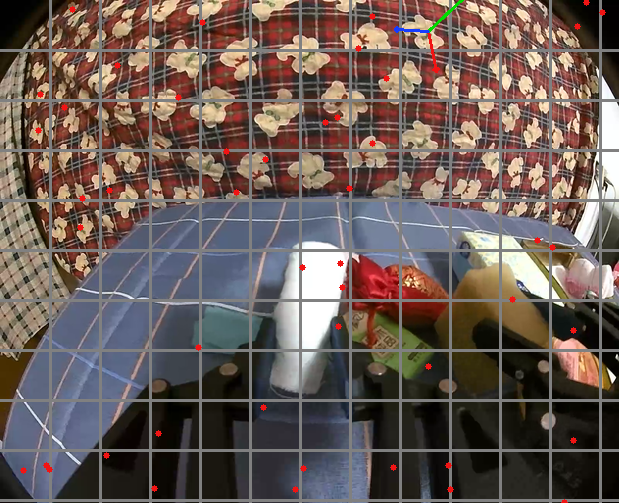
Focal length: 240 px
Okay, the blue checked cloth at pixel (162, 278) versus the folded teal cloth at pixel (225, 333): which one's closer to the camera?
the folded teal cloth
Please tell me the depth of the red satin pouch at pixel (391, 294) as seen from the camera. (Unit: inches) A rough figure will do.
6 in
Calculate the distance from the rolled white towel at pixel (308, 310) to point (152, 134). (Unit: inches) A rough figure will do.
17 in
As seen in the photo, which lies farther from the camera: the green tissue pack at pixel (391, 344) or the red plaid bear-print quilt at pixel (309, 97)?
the red plaid bear-print quilt
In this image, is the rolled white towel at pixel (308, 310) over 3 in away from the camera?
yes
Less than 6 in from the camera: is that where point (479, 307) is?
yes
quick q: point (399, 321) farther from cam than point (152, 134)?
no
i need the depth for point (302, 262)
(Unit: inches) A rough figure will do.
5 in
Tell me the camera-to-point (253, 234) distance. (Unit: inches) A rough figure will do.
12 in
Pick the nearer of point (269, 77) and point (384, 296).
point (384, 296)
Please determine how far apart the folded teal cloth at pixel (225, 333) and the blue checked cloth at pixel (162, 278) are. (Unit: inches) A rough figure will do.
5 in
